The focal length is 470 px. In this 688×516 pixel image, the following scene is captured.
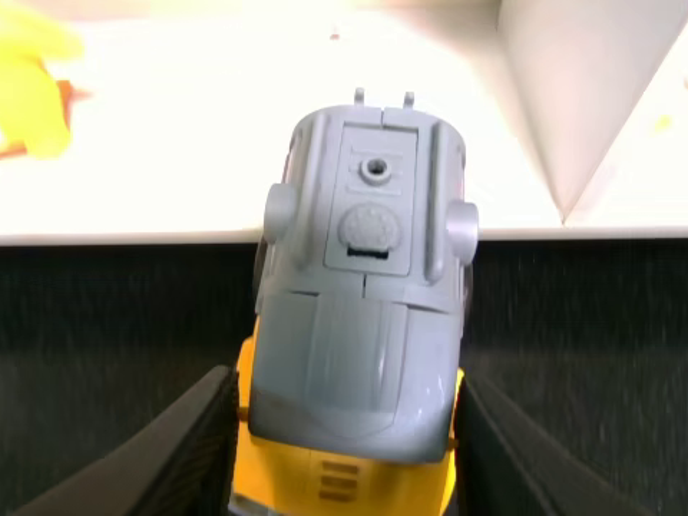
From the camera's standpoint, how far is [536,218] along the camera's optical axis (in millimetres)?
233

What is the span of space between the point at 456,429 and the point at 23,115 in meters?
0.254

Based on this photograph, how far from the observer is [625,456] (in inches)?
10.11

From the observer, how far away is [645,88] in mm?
169

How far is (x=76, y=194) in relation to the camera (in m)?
0.243

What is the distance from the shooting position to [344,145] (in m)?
0.104

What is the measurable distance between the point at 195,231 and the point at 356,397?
0.170 metres

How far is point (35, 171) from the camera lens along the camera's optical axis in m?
0.253

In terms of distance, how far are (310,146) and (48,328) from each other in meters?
0.282

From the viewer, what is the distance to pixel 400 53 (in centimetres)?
30.8

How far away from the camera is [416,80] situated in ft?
0.960

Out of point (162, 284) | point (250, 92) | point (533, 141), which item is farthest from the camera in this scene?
point (162, 284)

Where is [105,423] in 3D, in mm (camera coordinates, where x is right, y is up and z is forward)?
(-140, -97, 265)

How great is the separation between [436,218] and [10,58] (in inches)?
8.97

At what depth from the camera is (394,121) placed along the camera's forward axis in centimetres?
10.5

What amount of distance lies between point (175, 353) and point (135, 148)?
127mm

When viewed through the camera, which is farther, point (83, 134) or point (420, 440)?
point (83, 134)

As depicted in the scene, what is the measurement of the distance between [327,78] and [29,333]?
0.258 metres

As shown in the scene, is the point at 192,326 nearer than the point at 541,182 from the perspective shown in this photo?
No

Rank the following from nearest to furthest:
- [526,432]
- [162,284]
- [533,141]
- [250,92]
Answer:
[526,432], [533,141], [250,92], [162,284]

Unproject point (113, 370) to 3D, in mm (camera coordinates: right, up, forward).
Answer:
(-144, -70, 283)

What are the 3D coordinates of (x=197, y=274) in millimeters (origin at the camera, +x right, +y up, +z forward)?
(-103, -12, 321)

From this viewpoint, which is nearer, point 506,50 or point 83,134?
point 83,134
